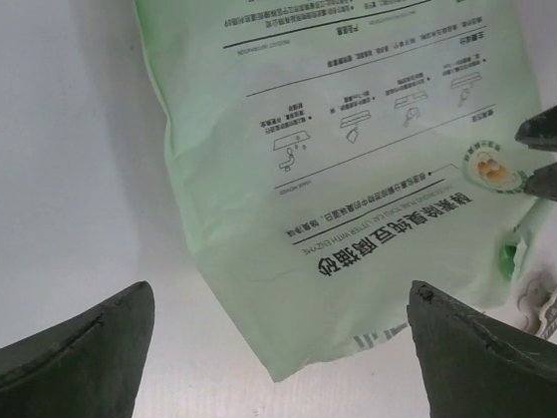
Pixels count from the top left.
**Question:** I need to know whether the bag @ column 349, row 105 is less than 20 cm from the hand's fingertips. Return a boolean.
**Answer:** True

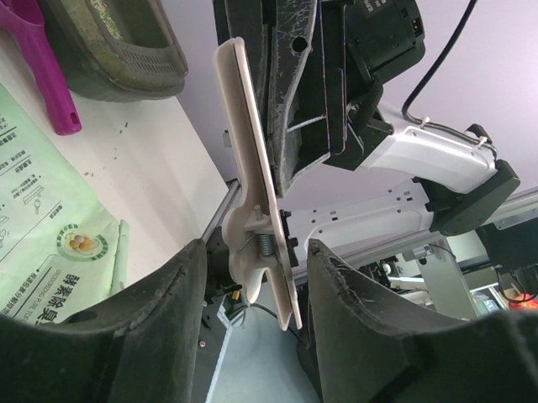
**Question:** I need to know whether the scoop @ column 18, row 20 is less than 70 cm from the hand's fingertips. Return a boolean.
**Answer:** True

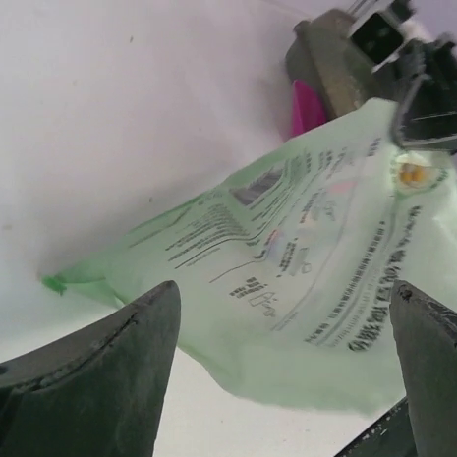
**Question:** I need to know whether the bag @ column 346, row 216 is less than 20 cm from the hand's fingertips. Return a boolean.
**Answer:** True

